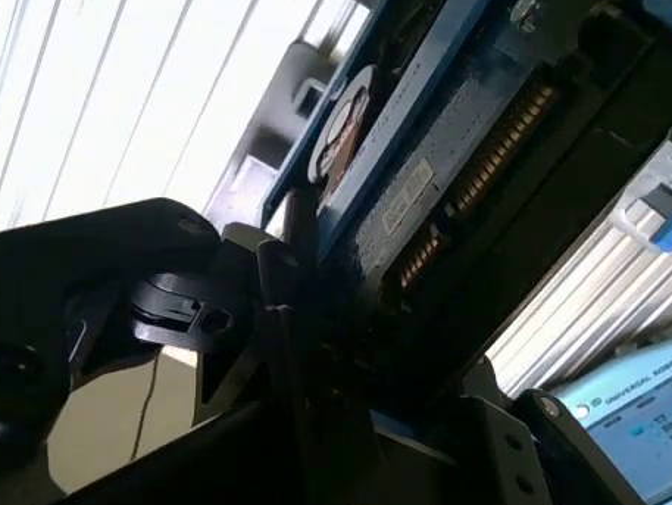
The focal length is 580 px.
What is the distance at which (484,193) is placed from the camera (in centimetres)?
9.5

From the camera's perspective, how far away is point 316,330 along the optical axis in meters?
0.094

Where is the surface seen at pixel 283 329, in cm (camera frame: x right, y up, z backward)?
(-0.8, -1.2, -9.0)

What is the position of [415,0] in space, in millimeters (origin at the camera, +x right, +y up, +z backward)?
(21, 65, -154)

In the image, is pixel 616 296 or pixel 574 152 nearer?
pixel 574 152

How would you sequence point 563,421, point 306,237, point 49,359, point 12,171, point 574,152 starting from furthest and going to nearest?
1. point 12,171
2. point 306,237
3. point 563,421
4. point 574,152
5. point 49,359

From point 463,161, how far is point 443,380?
0.038m

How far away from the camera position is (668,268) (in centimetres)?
51.2

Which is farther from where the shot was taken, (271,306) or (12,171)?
(12,171)

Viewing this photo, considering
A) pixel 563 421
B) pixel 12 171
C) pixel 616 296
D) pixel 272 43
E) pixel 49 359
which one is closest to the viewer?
pixel 49 359

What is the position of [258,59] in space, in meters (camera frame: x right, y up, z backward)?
(-0.057, 0.140, -0.430)

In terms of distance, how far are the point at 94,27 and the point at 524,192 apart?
41.5 cm

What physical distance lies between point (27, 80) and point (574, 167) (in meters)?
0.454

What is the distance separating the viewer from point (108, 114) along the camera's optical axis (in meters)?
0.448

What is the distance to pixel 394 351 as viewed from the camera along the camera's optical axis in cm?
10.1

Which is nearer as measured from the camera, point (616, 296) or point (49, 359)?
point (49, 359)

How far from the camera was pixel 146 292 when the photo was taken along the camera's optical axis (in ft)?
0.315

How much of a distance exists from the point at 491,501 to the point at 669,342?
20.24 inches

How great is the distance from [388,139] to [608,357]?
51.7 cm

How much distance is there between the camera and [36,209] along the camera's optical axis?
48.4cm

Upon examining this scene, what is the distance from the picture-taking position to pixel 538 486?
8.4cm

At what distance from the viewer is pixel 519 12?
10.0 cm

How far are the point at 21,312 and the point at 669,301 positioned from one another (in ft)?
1.880
